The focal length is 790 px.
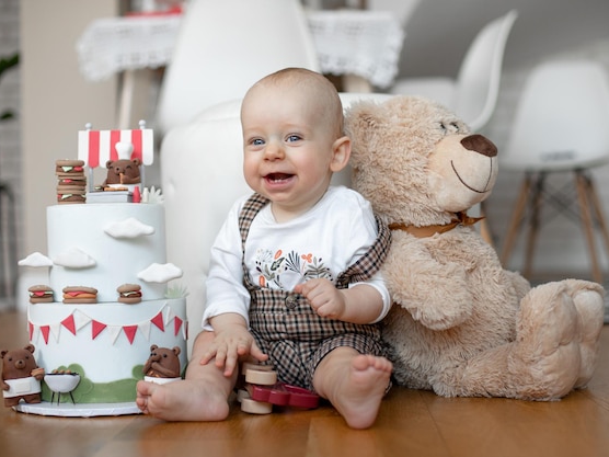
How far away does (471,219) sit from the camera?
126cm

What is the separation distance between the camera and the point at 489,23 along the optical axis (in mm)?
3801

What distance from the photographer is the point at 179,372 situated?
110 cm

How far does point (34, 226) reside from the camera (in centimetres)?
301

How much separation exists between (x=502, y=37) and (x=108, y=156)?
1.48 m

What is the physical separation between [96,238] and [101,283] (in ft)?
0.21

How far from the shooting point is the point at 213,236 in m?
1.44

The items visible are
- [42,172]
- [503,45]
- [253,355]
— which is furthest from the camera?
[42,172]

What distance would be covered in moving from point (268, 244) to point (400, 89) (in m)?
1.85

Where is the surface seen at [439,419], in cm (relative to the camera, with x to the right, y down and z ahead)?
(18, 25, 103)

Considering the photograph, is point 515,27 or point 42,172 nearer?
point 42,172

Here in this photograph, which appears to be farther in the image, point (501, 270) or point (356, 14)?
point (356, 14)

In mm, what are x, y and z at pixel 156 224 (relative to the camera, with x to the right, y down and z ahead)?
(-221, -7, 1171)

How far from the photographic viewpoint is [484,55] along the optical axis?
2.46 meters

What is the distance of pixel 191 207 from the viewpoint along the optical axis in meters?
1.47

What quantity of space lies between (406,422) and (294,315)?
247mm

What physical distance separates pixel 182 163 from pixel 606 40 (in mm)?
3355

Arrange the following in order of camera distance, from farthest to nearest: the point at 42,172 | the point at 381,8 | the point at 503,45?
1. the point at 381,8
2. the point at 42,172
3. the point at 503,45

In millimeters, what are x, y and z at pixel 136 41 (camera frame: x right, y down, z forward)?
(-529, -589, 2468)

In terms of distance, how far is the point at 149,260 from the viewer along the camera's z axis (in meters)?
1.16

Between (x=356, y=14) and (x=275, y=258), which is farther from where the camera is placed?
(x=356, y=14)

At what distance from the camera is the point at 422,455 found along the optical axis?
0.85 meters

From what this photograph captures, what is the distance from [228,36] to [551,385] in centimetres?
156
